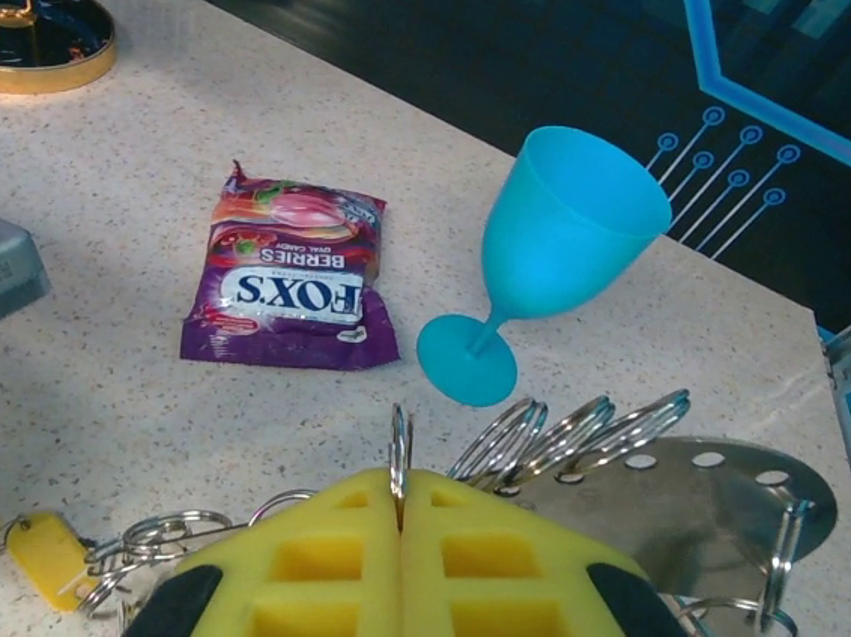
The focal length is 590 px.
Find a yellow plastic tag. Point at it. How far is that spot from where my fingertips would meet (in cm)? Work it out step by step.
Where the fingertips would meet: at (401, 500), depth ≈ 9.3 cm
Yellow plastic tag: at (45, 546), depth ≈ 26.0 cm
Ahead = object depth - fingertip depth = 26.0 - 9.3 = 16.7 cm
Right of the fingertips ≈ -15.6 cm
Down from the fingertips ≈ 8.3 cm
Straight-line distance = sqrt(ahead^2 + right^2 + down^2) = sqrt(16.7^2 + (-15.6)^2 + 8.3^2) = 24.3 cm
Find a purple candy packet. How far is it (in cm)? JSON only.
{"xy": [289, 298], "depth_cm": 35.9}
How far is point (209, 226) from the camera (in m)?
0.42
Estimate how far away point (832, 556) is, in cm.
39.9
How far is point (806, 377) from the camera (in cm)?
52.2
